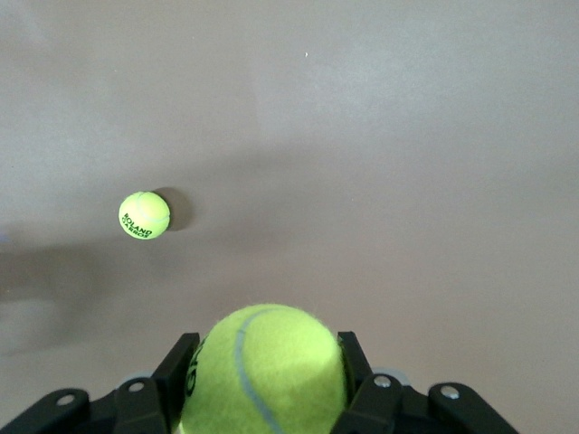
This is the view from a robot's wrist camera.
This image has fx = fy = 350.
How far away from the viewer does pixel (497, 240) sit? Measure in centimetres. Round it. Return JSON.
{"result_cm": 52}
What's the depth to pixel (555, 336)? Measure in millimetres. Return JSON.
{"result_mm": 558}
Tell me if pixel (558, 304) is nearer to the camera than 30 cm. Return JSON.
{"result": false}
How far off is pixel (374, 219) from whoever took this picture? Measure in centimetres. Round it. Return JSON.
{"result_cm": 52}
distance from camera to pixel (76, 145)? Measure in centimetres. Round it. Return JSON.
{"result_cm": 51}
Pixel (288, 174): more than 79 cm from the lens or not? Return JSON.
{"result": false}
